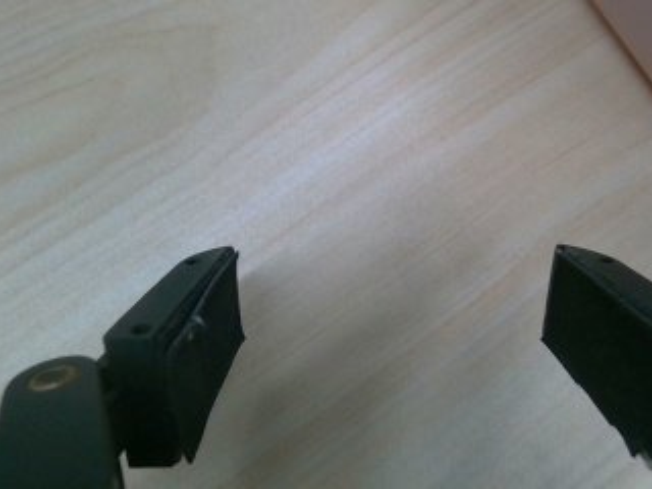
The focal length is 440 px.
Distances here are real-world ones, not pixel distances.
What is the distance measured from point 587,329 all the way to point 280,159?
0.285 ft

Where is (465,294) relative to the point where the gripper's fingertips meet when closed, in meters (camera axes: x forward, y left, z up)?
(0.014, -0.025, -0.007)

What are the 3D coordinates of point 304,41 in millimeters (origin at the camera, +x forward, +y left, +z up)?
(132, 6, 60)

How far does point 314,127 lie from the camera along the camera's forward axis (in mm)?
128

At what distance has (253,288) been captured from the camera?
121 millimetres

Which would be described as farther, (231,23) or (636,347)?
(231,23)

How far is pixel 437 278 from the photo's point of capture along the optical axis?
12.6 cm

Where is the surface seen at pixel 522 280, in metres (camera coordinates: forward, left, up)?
(0.129, -0.059, -0.011)

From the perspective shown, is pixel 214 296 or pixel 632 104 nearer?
pixel 214 296

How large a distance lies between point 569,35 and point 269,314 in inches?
5.21

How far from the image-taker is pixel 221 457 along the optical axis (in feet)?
0.376

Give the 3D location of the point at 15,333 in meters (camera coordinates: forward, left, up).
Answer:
(0.114, 0.077, -0.022)

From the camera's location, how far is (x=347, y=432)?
118 millimetres

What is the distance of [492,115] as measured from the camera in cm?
13.5

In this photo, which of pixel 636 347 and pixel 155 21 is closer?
pixel 636 347

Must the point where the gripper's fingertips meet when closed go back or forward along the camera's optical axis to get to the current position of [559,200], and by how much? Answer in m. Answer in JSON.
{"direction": "forward", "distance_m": 0.021}

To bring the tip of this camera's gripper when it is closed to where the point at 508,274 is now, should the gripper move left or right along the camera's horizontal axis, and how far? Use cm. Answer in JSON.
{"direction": "right", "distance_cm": 3.8}

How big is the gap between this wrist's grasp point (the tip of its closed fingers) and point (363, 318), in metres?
0.017

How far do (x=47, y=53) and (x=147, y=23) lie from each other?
2.7cm

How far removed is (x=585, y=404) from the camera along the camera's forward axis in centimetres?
12.6

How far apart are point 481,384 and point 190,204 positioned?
96 millimetres

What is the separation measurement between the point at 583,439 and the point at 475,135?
0.314ft

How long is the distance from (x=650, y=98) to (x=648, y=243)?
4.9cm

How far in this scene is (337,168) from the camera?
0.418 feet

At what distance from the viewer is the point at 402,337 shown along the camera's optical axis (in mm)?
123
